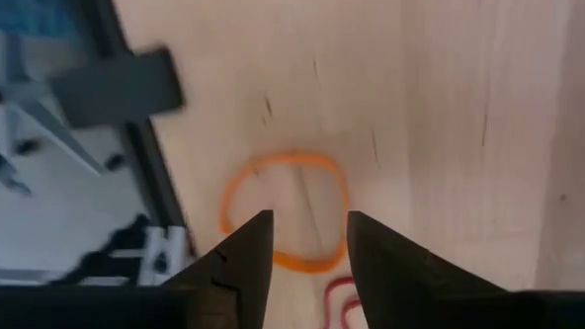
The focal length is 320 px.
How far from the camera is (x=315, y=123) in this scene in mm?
125

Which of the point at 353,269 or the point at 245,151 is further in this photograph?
the point at 245,151

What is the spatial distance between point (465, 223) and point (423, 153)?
0.04 metres

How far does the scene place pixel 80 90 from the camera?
135 millimetres

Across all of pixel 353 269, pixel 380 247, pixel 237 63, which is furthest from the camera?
pixel 237 63

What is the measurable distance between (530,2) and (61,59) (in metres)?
0.18

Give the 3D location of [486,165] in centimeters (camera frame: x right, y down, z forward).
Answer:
(7.1, 0.0, 11.8)

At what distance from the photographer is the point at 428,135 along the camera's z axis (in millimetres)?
119

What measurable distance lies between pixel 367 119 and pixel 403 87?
1.7cm

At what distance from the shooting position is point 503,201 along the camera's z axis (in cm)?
12.2

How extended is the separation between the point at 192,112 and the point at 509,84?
0.12m

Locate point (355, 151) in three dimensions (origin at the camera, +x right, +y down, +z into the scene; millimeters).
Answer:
(25, -5, 127)

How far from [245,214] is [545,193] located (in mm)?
120

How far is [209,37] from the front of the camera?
12.1cm

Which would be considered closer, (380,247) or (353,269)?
(380,247)

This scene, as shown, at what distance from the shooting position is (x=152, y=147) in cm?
14.3

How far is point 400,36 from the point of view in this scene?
0.11 m

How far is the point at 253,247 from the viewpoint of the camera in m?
0.08

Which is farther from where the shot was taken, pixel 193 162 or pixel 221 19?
pixel 193 162

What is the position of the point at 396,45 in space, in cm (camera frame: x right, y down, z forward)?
(3.5, -4.0, 11.0)

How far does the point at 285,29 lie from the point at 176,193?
0.296ft

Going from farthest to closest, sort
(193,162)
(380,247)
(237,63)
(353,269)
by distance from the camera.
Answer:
(193,162) > (237,63) > (353,269) > (380,247)

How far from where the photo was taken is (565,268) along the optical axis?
127 millimetres
